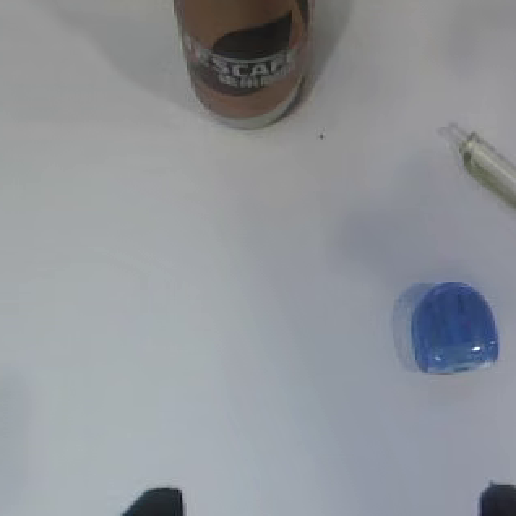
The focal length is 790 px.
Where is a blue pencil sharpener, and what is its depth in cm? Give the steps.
Position in the image: (453, 320)
Edges: (445, 285), (460, 371)
Span in pixels = sqrt((460 - 445)^2 + (371 - 285)^2) = 87 px
Real span ≈ 3.9 cm
Depth = focal length * real span / span in pixels = 790 * 3.9 / 87 = 35.4 cm
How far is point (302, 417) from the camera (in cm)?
36.3
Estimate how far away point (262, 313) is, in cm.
37.1
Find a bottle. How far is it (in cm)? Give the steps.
Position in the image: (244, 20)
Edges: (184, 49), (307, 49)
Span in pixels = 307 - 184 = 123 px
Real span ≈ 5.1 cm
Depth = focal length * real span / span in pixels = 790 * 5.1 / 123 = 32.8 cm
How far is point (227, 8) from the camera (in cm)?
29.7
